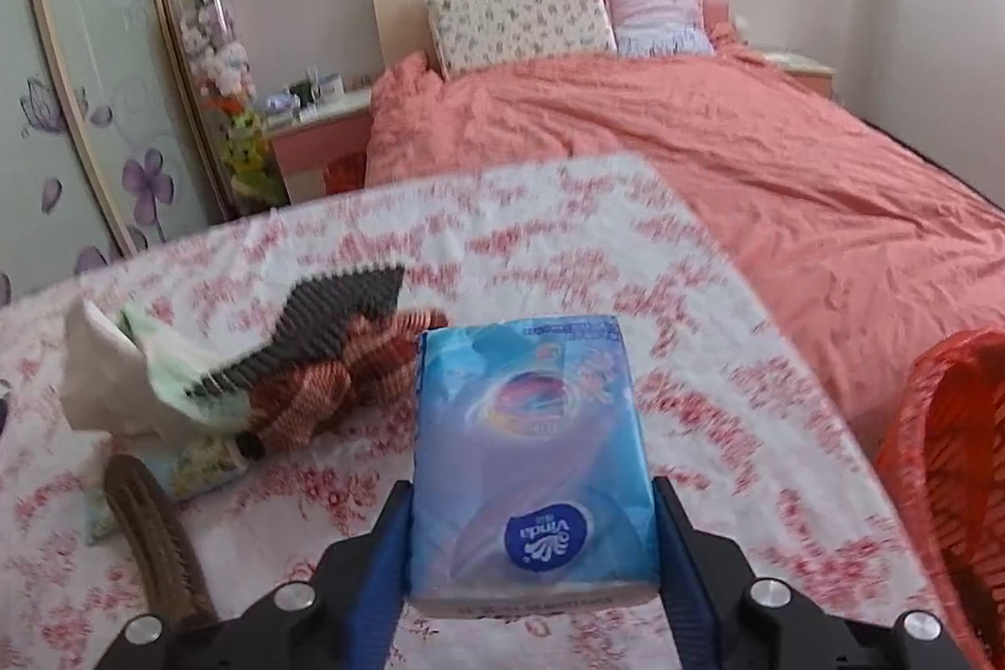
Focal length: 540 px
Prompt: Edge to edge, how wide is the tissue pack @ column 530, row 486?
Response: 49 mm

